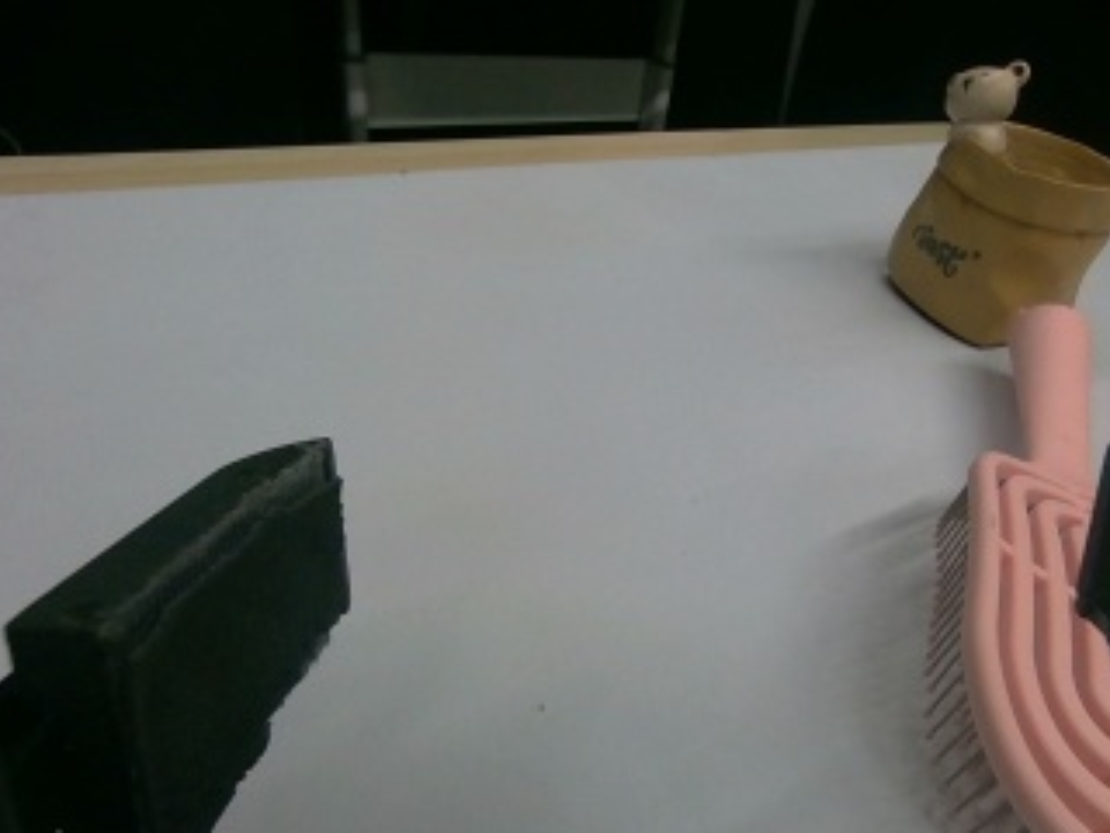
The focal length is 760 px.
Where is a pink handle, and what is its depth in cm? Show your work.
Pixel: (1052, 331)
Opposite edges: (1018, 397), (1087, 397)
Apparent size = 1087 - 1018 = 69 px
True size ~ 2.4 cm
Depth = focal length * true size / apparent size = 760 * 2.4 / 69 = 26.4 cm
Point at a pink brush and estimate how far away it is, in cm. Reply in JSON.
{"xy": [1066, 754], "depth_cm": 14.3}
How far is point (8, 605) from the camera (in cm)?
16.4
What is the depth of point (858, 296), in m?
0.36
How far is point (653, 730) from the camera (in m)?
0.17
